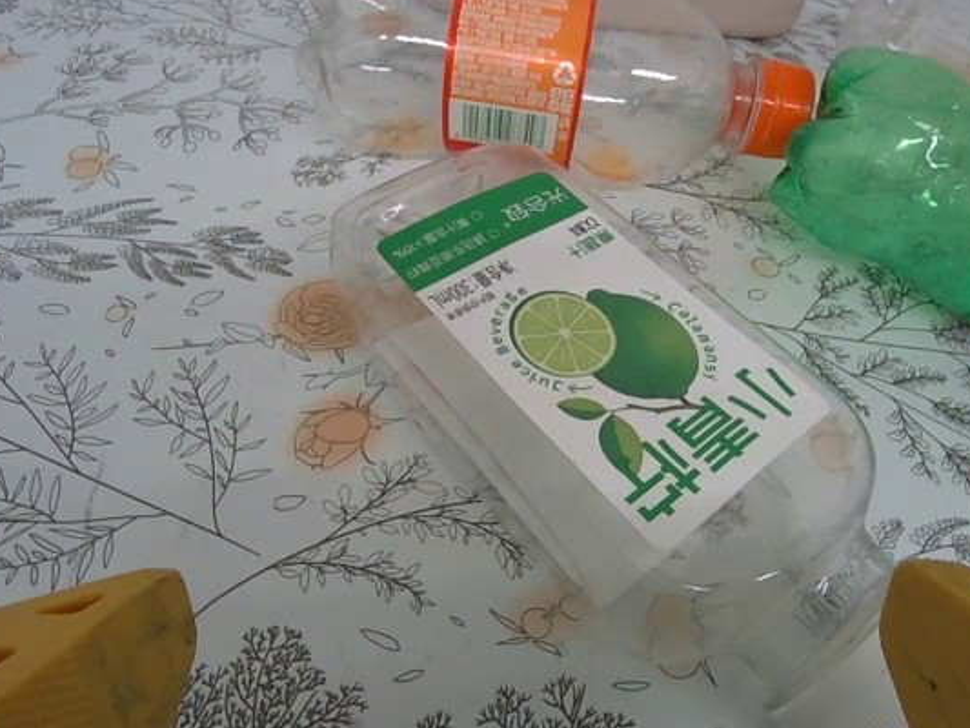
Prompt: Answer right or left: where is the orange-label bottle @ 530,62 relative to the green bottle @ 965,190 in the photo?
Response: left

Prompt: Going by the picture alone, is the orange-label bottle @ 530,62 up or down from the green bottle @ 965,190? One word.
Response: up

